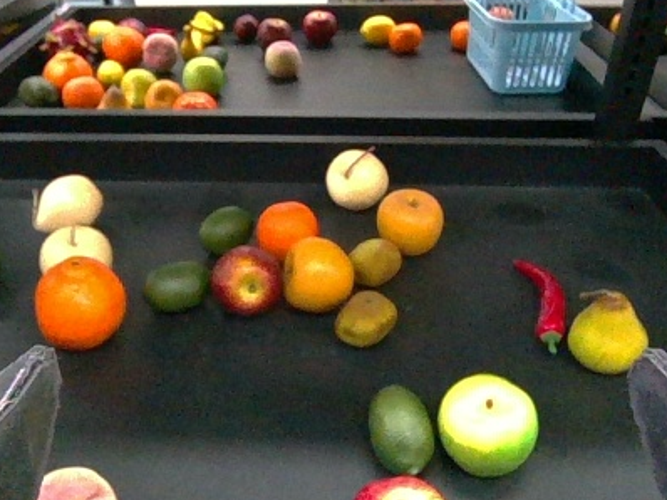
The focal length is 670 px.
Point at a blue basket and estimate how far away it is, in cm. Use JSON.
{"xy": [522, 52], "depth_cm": 145.8}
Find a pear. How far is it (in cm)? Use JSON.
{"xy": [607, 334], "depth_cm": 66.8}
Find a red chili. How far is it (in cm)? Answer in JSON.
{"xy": [550, 324], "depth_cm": 72.6}
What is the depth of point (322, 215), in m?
0.971
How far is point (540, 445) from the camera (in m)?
0.607
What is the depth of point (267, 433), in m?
0.620
